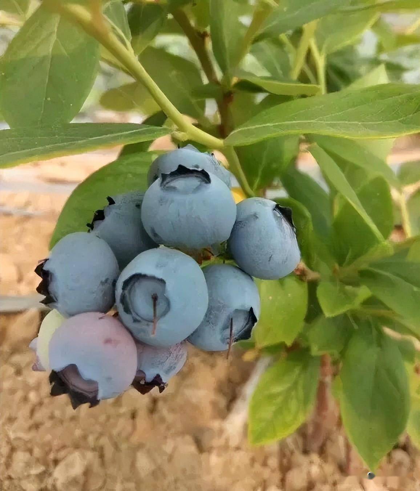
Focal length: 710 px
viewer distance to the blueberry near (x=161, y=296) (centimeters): 11.1
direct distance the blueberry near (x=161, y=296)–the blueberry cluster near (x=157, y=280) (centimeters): 0.3
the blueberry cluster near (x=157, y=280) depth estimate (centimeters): 11.0
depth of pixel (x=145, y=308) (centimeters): 11.1
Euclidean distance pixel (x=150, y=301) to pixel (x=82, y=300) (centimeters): 1.3
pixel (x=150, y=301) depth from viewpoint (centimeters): 11.1
